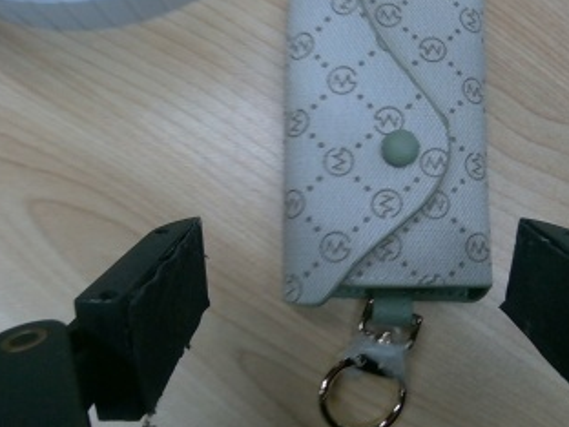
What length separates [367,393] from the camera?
12.7cm

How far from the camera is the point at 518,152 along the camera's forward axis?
0.130m

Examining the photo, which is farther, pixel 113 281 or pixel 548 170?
pixel 548 170

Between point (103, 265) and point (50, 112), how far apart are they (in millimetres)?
58

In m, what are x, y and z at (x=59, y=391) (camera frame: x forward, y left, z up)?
(0.053, 0.028, -0.023)

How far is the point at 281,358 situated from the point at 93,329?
78 mm

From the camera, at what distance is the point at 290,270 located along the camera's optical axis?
0.113 meters

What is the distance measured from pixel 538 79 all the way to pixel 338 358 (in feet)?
0.394

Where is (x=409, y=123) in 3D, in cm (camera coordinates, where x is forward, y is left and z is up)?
(10.9, -3.5, 2.5)

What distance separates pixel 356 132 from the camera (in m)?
0.112

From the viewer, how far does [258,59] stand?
142 millimetres

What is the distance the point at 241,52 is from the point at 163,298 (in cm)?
10.0

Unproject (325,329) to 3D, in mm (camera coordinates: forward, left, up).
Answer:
(131, -14, -38)

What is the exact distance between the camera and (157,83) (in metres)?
0.145

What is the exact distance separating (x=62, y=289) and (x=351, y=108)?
0.112 meters

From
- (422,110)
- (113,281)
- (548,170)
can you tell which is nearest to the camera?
(113,281)

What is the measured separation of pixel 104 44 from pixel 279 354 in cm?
12.5

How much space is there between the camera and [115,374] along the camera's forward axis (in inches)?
2.64

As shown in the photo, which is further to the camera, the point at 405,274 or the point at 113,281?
the point at 405,274

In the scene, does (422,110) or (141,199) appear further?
(141,199)

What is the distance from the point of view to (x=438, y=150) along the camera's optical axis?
4.21 inches

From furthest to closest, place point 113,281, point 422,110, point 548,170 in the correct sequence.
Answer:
point 548,170, point 422,110, point 113,281

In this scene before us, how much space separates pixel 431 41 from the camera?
0.118 m
